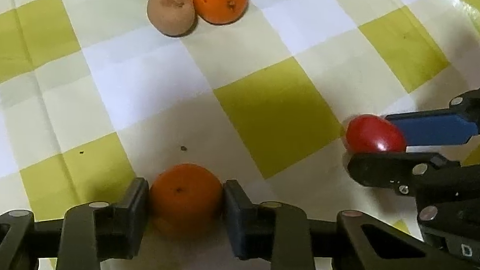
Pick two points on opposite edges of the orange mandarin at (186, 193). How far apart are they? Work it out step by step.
Real size ≈ 3.1 cm
Endpoints: (186, 163), (186, 237)
Apparent size = 237 − 163 = 74 px
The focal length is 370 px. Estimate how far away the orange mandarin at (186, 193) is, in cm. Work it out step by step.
Depth = focal length × real size ÷ apparent size = 370 × 3.1 ÷ 74 = 15.5 cm
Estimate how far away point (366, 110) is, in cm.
20.3
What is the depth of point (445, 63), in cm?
21.9
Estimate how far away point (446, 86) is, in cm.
21.1
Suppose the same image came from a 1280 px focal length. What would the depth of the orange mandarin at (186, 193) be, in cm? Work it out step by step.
Depth = focal length × real size ÷ apparent size = 1280 × 3.1 ÷ 74 = 53.6 cm
